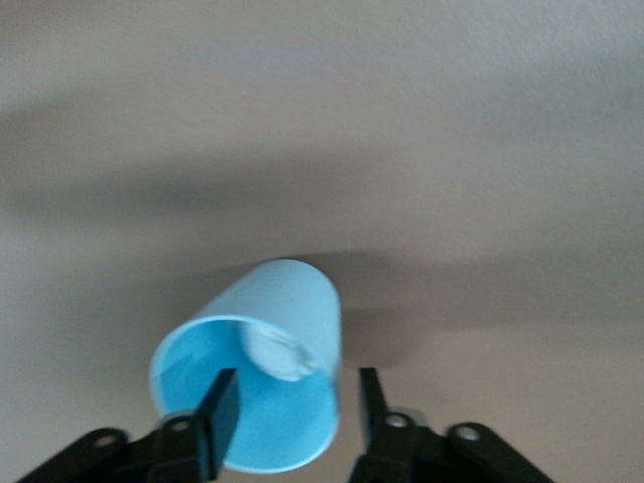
[INFO] can see the pale cup: YES
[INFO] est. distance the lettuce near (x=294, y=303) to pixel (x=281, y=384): No lettuce in this image
